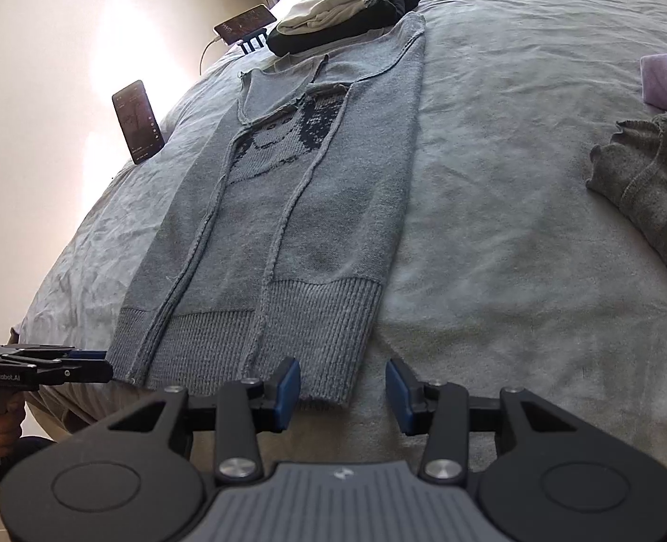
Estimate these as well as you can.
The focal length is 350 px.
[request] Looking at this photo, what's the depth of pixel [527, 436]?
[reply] 5.9 cm from the camera.
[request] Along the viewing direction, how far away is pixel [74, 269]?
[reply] Somewhere near 40.8 cm.
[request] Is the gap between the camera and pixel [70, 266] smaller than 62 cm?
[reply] Yes
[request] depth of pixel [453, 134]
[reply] 24.8 cm.
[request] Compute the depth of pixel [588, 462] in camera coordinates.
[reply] The camera is 4.7 cm from pixel [588, 462].
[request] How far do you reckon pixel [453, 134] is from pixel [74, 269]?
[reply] Best guess: 50.6 cm.
